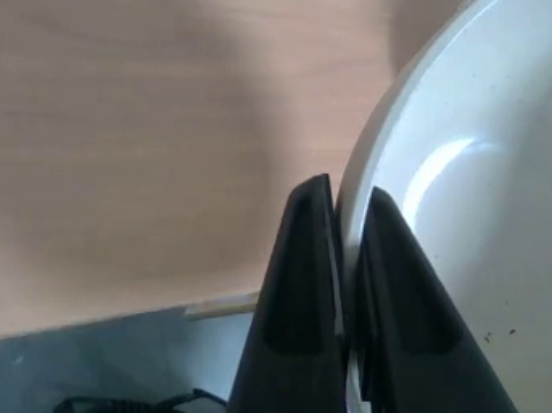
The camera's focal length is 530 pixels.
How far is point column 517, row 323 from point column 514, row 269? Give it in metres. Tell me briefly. Just about 0.017 metres.
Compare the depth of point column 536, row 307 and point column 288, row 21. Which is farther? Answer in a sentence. Point column 288, row 21 lies farther out.
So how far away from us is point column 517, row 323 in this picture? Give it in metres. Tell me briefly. 0.159 metres.
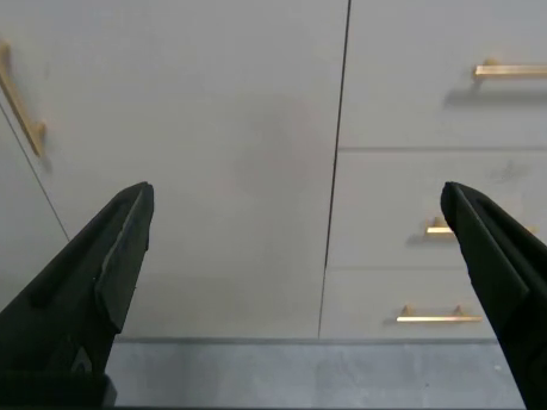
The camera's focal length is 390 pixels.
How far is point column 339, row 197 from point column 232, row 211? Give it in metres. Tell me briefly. Just about 0.145 metres.
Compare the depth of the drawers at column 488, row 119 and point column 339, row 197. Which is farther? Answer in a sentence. Point column 339, row 197 lies farther out.
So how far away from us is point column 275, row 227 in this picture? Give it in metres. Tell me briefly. 0.553 metres.
